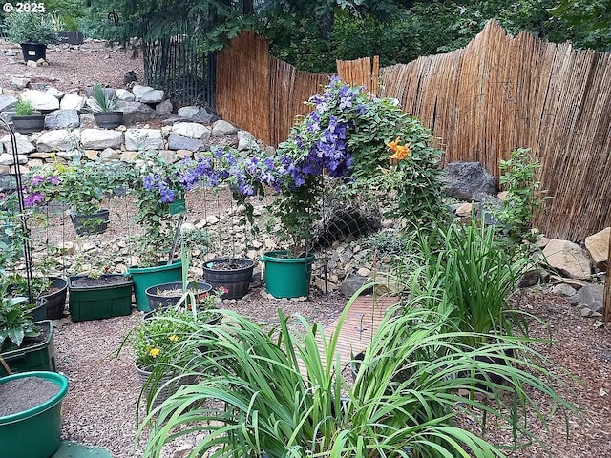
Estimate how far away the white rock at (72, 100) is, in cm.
857.0
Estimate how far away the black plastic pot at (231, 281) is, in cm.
403.9
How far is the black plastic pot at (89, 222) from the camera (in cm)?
563.7
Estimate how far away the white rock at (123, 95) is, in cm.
885.2
